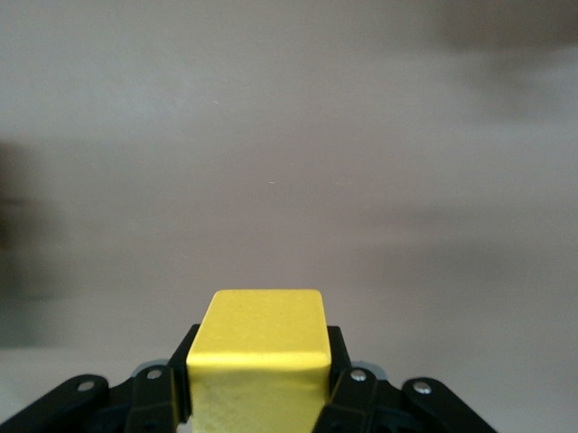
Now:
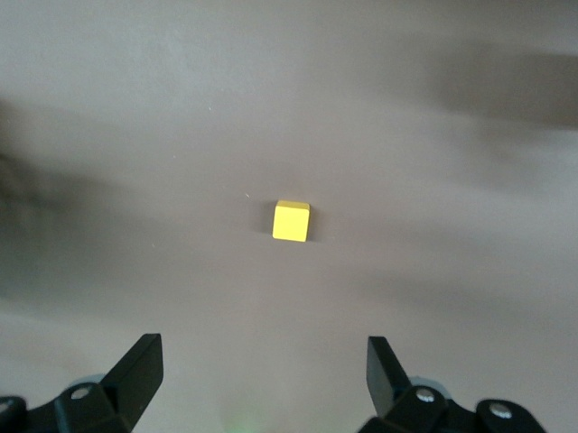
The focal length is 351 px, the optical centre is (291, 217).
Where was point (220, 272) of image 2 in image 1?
[260, 268]
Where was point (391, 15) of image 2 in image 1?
out of view
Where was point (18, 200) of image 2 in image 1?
[37, 240]
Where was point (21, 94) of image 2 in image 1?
[19, 129]
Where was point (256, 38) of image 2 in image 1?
[250, 20]
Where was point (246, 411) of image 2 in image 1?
hidden
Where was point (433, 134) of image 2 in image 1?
[446, 79]
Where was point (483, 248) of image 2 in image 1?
[519, 183]
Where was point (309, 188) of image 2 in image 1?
[333, 161]
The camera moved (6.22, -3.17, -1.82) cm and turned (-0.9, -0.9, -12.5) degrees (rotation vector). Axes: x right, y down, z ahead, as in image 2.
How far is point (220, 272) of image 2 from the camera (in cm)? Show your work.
Same point in image 1: (260, 268)
Lens distortion: small
Without the rotation = (260, 268) rotated by (0.9, 0.9, 12.5) degrees = (256, 255)
Disparity in x = 256 - 220 = 36 px
Pixels from centre = 256 - 291 = -35 px
Depth = (focal length · move right - pixels from centre · move ahead) / disparity = (351 · 6.22 - (-35) · (-1.82)) / 36 = (2183.22 - 63.7) / 36 = 2119.52 / 36 = 58.9 cm
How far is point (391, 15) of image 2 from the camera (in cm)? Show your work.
Same point in image 1: out of view, so can't triangulate
Estimated depth ≈ 48.0 cm
